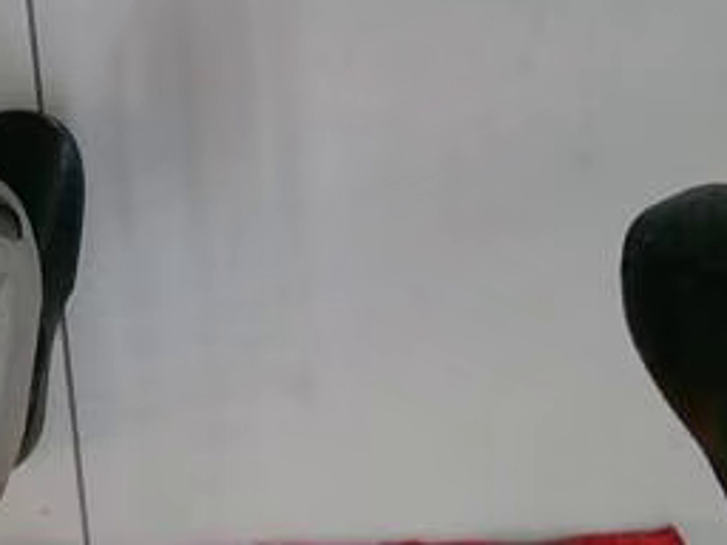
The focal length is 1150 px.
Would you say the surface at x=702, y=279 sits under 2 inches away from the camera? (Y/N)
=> N.
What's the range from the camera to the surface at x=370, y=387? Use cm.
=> Approx. 65.6 centimeters.
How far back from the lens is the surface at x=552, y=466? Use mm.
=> Approx. 685 millimeters.
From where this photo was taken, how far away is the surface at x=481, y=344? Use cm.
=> Approx. 66.3 centimeters.
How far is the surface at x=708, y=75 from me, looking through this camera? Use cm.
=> Approx. 64.4 centimeters.
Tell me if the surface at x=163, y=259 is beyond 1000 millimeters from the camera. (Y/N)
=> N.
